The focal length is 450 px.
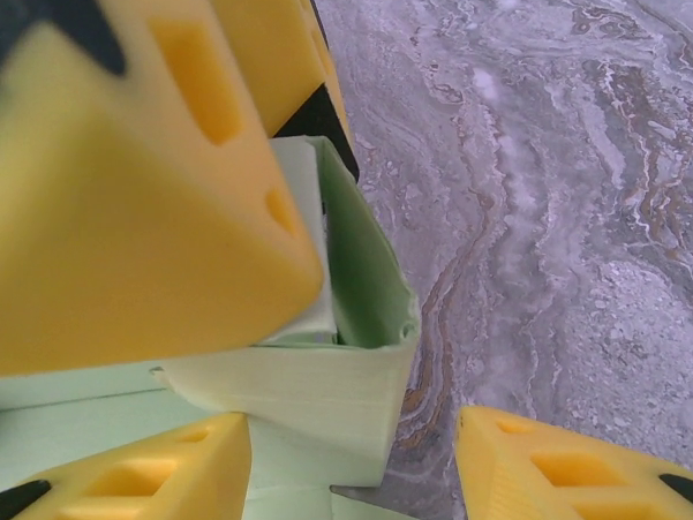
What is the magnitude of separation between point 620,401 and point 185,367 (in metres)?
0.145

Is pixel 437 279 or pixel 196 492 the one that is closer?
pixel 196 492

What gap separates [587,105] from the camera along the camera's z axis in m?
0.251

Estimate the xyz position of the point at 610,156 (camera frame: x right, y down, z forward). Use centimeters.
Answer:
(13.3, -5.2, 22.5)

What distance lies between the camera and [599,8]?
321 millimetres

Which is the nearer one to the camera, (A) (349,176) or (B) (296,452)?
(A) (349,176)

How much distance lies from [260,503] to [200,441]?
0.227 feet

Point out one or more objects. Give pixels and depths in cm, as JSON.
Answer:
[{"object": "upright box wall", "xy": [311, 392], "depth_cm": 8.0}]

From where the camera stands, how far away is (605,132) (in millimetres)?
236

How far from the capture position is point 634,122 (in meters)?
0.240

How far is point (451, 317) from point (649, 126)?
6.62 inches

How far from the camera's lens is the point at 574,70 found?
27.2 cm

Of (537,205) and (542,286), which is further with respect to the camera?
(537,205)

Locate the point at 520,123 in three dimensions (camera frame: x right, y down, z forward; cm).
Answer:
(9.4, -7.4, 24.2)

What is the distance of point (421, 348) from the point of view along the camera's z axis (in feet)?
0.539

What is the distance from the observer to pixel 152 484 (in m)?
0.072

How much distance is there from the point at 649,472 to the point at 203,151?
7.2cm

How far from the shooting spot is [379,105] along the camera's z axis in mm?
255
